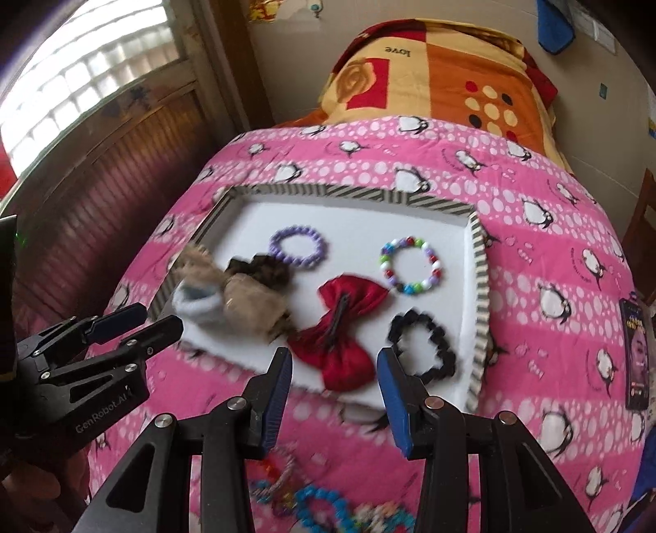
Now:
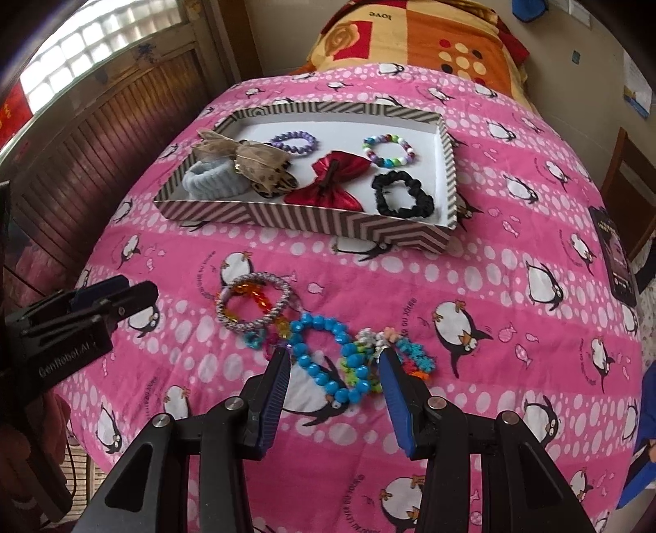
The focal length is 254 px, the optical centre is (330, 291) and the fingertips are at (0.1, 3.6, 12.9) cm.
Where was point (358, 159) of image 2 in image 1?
[372, 287]
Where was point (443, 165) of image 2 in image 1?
[473, 285]
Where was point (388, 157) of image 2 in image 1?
[410, 280]
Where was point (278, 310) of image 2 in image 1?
[283, 481]
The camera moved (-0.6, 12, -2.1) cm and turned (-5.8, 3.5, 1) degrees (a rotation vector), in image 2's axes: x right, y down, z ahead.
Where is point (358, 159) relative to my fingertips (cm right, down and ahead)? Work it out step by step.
Same point in image 1: (372, 287)
Lens distortion: too large to triangulate
Depth by eye ≈ 25.5 cm
Right of the camera ≈ 3.1 cm
Down from the camera ≈ -14.7 cm
From the fingertips = (right, down, depth) − fingertips = (3.1, -14.7, 25.5) − (0.1, 3.6, 12.9) = (3.0, -18.3, 12.6) cm
Between the fingers? no
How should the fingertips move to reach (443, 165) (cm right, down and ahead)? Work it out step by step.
Same point in image 1: (473, 285)
Lens distortion: too large to triangulate
Depth by eye ≈ 24.3 cm
Right of the camera ≈ 12.9 cm
Down from the camera ≈ -14.4 cm
From the fingertips = (right, down, depth) − fingertips = (12.9, -14.4, 24.3) − (0.1, 3.6, 12.9) = (12.8, -18.0, 11.4) cm
Between the fingers? no
